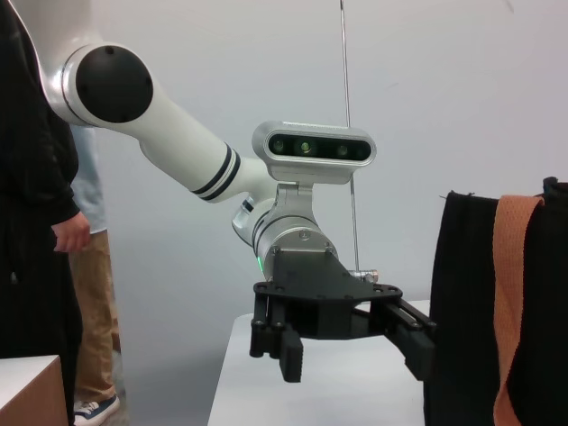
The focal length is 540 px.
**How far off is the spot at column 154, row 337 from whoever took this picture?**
It's about 86.6 cm away.

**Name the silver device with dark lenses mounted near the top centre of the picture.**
It is a camera module mounted on the robot arm.

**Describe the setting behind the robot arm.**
The robot arm is indoors in front of a plain, pale wall.

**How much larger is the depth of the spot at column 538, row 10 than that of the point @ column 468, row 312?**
The spot at column 538, row 10 is farther by 40.2 cm.

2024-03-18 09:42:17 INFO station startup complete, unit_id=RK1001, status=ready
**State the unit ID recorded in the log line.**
RK1001

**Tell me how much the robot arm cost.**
The photo doesn't show a price, so I can't tell what the robot arm cost.

